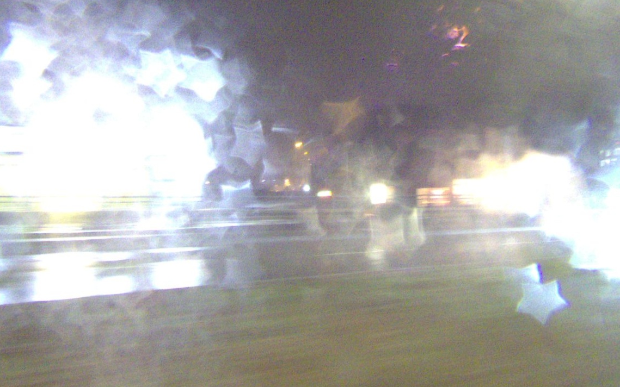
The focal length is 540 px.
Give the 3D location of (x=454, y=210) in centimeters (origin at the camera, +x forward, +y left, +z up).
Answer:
(2047, -538, -62)

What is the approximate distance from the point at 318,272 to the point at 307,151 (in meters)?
9.46

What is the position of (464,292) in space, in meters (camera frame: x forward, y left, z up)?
(7.12, -1.99, -1.24)

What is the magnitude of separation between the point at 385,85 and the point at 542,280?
353 centimetres

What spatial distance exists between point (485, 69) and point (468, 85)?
669 mm

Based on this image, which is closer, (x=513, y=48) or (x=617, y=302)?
(x=513, y=48)

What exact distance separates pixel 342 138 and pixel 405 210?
19.5 m

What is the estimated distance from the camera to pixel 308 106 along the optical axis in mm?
16935

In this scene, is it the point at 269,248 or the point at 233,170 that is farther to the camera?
the point at 233,170

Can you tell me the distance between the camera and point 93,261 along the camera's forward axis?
426 inches

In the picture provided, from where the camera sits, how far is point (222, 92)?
54.3ft

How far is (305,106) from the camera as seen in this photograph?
55.3 ft

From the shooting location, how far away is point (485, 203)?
2136 cm

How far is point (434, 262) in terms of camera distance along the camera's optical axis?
31.7 feet

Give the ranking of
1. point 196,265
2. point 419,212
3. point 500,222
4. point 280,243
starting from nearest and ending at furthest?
point 196,265, point 280,243, point 419,212, point 500,222

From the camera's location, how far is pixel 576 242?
836cm

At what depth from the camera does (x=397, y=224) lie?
749 inches

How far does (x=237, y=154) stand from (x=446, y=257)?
8342mm

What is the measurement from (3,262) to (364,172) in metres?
28.3

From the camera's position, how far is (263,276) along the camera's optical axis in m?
7.87

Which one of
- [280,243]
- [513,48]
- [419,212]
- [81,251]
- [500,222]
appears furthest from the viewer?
[500,222]

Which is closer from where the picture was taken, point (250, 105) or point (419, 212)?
point (250, 105)

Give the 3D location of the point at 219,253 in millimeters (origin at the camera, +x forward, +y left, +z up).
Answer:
(12130, 2084, -1315)
